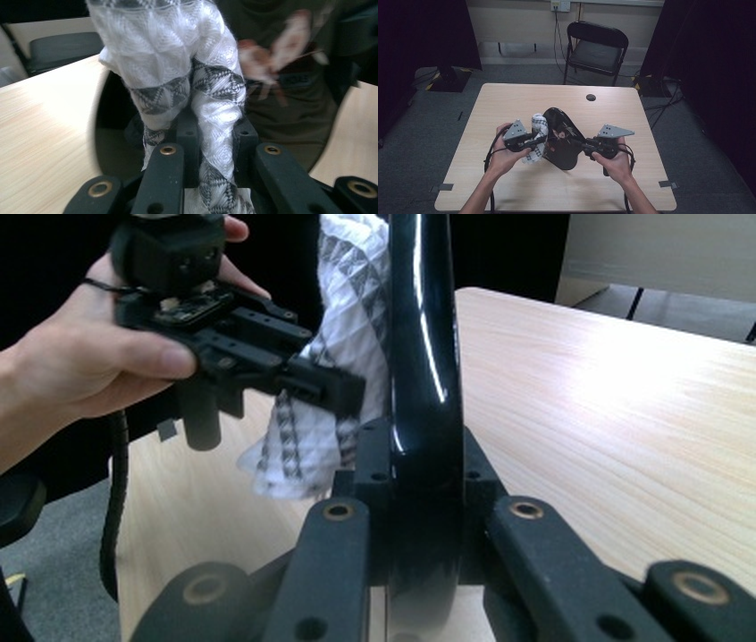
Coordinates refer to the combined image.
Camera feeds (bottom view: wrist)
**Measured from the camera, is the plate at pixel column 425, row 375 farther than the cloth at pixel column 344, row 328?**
no

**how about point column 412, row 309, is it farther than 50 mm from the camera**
yes

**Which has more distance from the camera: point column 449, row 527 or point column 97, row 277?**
point column 97, row 277

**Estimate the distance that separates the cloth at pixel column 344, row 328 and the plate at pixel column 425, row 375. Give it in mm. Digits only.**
113

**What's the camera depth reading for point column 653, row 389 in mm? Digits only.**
366

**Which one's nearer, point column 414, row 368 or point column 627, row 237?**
point column 414, row 368

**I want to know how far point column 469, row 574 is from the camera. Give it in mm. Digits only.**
81

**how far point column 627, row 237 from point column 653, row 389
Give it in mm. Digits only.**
1443

